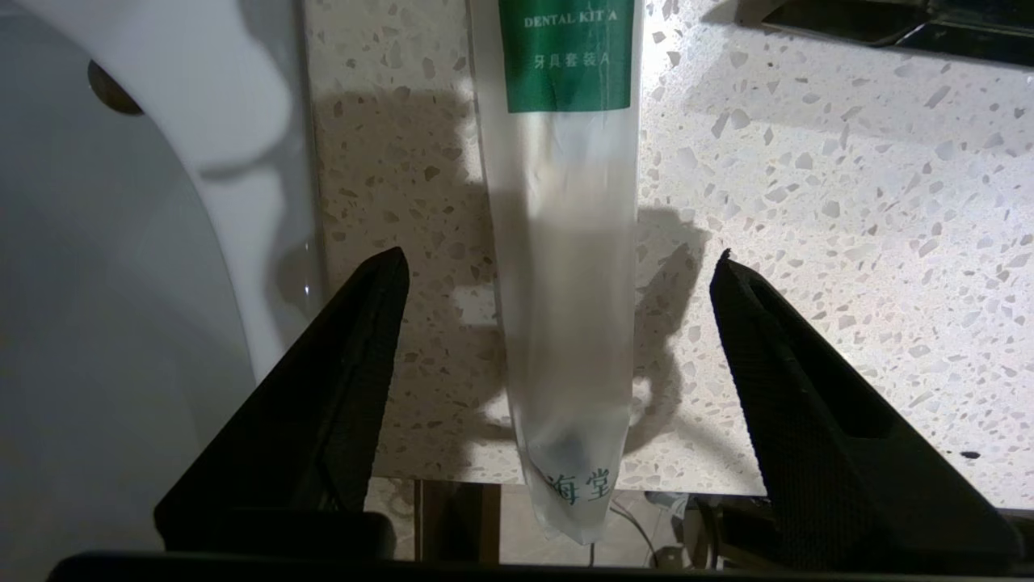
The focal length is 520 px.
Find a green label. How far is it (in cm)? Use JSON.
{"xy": [565, 35], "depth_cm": 10.4}
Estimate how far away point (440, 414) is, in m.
0.17
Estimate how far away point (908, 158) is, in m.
0.13
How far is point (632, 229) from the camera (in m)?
0.13
